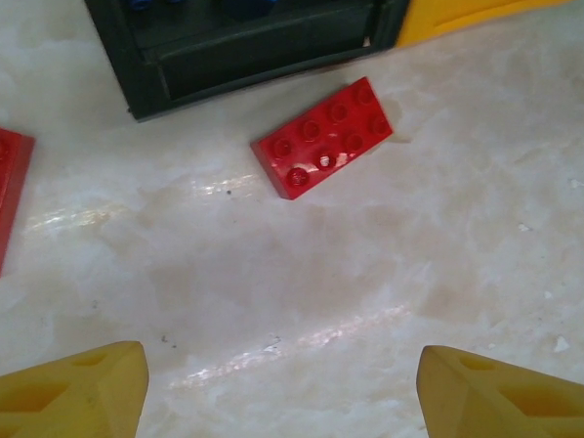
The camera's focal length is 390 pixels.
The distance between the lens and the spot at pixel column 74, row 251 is 17.1 cm.
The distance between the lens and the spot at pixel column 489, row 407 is 6.5 cm.
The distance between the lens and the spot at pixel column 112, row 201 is 17.4 cm.
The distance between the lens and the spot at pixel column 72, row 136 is 16.5 cm.
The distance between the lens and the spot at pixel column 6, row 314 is 16.4 cm.
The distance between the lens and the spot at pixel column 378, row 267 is 22.3 cm.
